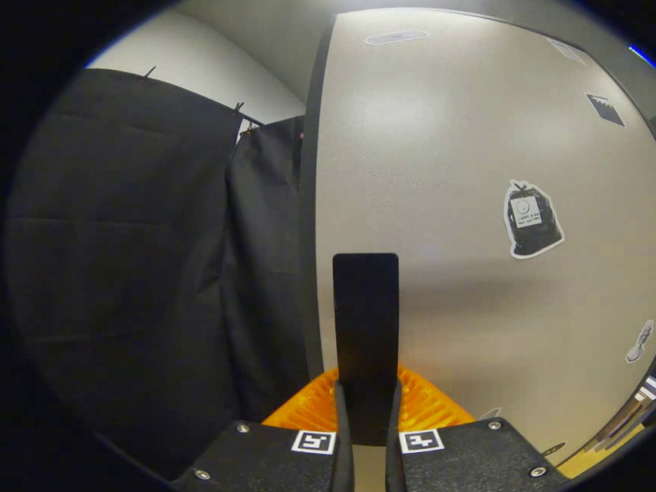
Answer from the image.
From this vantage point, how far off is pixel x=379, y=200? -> The depth is 15.0 cm.
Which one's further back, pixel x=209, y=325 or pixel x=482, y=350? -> Pixel x=209, y=325, I'd say.
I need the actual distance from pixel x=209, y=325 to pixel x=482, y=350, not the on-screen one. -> Approximately 90.7 cm.
